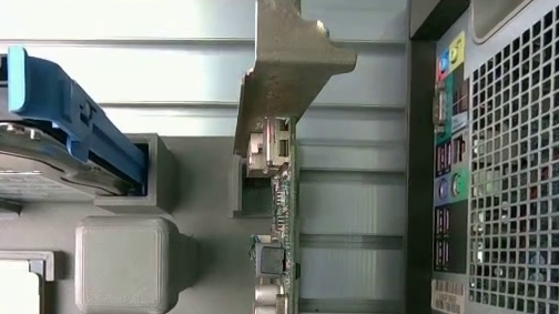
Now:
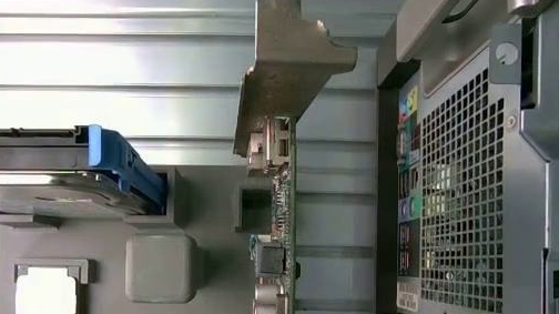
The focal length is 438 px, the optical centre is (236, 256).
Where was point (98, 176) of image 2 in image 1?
[33, 133]
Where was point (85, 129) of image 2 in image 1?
[6, 57]
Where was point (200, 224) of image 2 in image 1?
[190, 208]
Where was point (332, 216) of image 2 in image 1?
[351, 199]
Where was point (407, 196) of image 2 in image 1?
[448, 173]
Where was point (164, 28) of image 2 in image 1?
out of view
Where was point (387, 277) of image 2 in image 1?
[419, 273]
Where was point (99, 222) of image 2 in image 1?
[68, 206]
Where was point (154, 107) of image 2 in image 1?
[135, 66]
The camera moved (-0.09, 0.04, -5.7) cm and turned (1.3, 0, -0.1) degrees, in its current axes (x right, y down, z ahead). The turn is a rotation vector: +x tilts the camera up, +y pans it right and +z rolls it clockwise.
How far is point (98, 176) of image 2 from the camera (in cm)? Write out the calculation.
Match in image 1: (33, 133)
Lens distortion: small
Without the rotation = (33, 133) rotated by (-1.3, 0, 0.1) degrees = (34, 143)
Parallax in x = 34 - 98 = -64 px
Pixels from centre = 34 - 236 = -202 px
Depth = (focal length * move right - pixels from centre * move ahead) / parallax = (438 * (-0.09) - (-202) * (-5.7)) / (-64) = (-39.42 - 1151.4) / (-64) = -1190.82 / (-64) = 18.6 cm
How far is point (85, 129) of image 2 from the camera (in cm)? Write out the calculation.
Match in image 1: (6, 57)
Lens distortion: small
Without the rotation = (6, 57) rotated by (-1.3, 0, 0.1) degrees = (9, 68)
Parallax in x = 9 - 85 = -76 px
Pixels from centre = 9 - 236 = -227 px
Depth = (focal length * move right - pixels from centre * move ahead) / parallax = (438 * (-0.09) - (-227) * (-5.7)) / (-76) = (-39.42 - 1293.9) / (-76) = -1333.32 / (-76) = 17.5 cm
